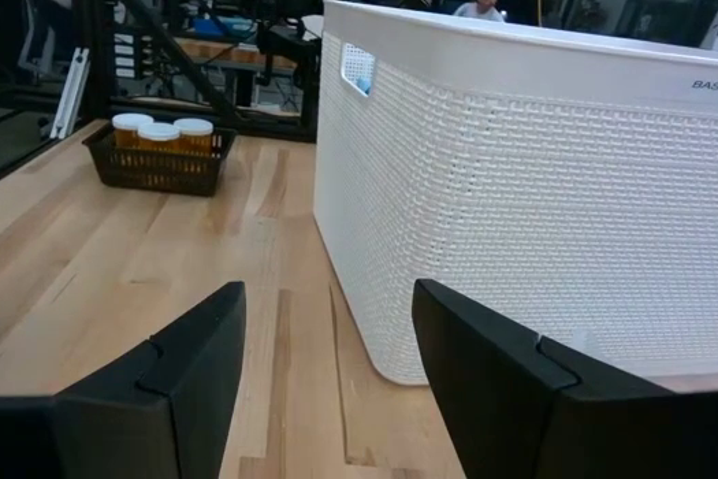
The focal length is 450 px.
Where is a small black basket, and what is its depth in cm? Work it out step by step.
Location: (149, 170)
Edge pixels: (93, 158), (222, 163)
Apparent size = √((222 − 93)² + (163 − 158)²) = 129 px
Physical size ≈ 14.1 cm
Depth = focal length × physical size / apparent size = 450 × 14.1 / 129 = 49.2 cm
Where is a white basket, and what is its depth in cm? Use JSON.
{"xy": [525, 179], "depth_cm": 21.2}
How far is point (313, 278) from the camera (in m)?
0.402
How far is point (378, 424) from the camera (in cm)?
27.5
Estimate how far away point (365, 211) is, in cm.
30.0
